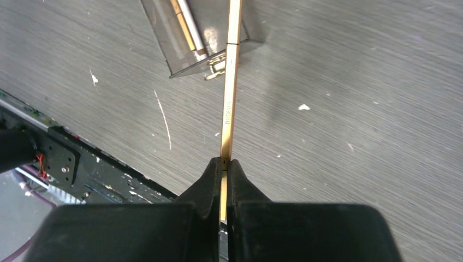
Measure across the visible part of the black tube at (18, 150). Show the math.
True span: about 5.7 cm
Opposite edges: (18, 129), (18, 166)
Apparent span = 166 - 129 = 37 px
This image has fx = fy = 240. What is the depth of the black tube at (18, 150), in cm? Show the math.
Distance from the camera = focal length * true span / apparent span = 240 * 5.7 / 37 = 37.0 cm
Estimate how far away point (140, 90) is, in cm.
30.7
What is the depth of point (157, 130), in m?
0.317
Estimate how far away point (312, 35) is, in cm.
23.0
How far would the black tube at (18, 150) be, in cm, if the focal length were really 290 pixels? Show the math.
Distance from the camera = focal length * true span / apparent span = 290 * 5.7 / 37 = 44.7 cm
